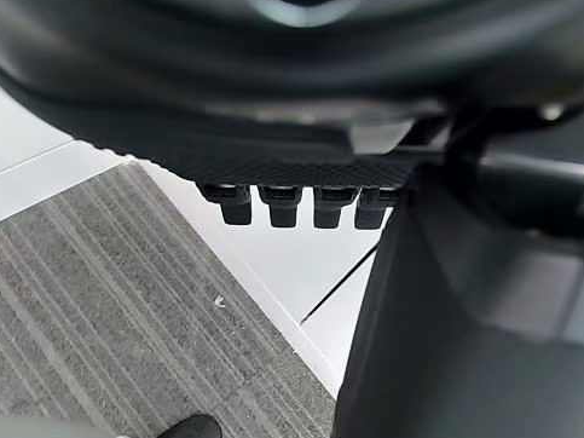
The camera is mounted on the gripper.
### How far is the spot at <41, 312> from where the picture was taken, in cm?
53.0 centimeters

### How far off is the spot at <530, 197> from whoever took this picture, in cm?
5.0 centimeters

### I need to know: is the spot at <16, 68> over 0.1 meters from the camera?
no

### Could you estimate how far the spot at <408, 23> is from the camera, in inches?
1.9 inches

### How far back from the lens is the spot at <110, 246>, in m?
0.594 meters

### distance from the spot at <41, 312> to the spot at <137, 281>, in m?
0.136 meters

